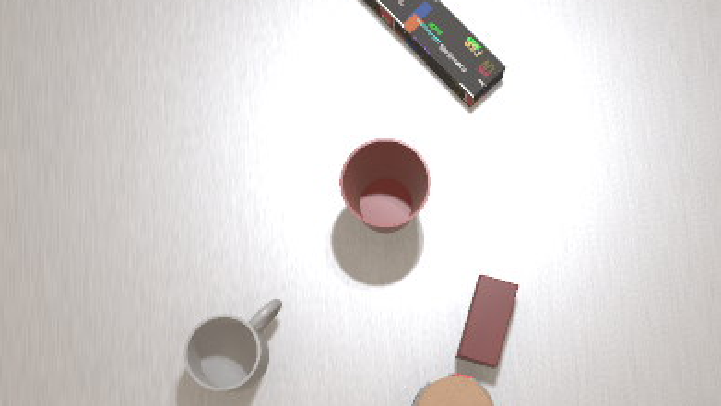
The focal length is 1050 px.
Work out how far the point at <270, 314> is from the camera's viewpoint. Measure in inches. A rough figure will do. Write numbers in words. Forty-two inches.
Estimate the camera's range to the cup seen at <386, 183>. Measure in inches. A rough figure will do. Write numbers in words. Forty-four inches.
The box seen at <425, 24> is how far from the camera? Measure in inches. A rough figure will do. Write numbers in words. Forty-four inches.
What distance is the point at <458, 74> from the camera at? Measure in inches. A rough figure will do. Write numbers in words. Forty-four inches.
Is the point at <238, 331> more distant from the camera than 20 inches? Yes.
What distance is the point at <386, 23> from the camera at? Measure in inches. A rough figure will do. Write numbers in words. Forty-six inches.
